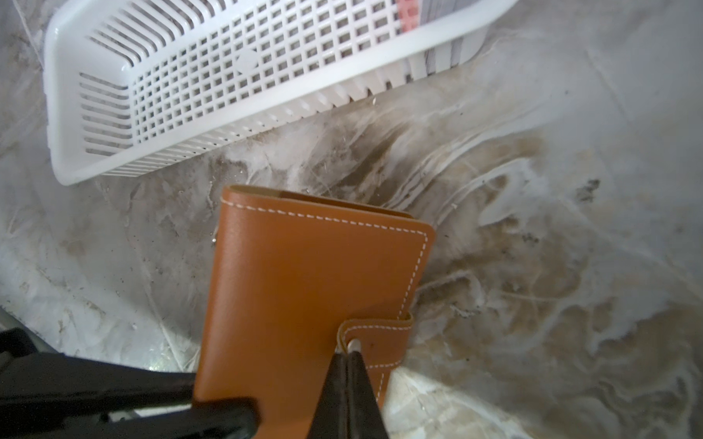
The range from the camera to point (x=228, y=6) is 0.161m.
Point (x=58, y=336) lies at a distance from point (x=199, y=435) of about 0.278m.
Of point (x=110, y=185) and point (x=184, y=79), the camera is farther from point (x=110, y=185).
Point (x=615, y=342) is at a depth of 0.099m.
